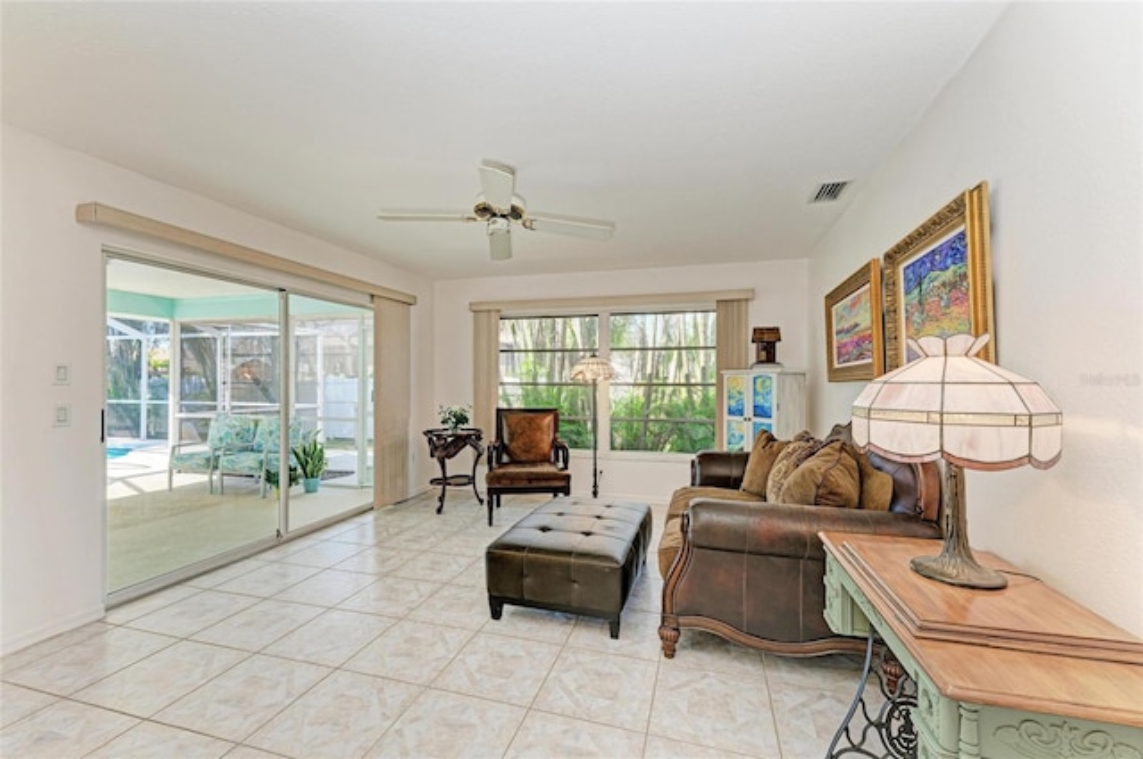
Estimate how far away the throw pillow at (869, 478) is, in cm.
218.4
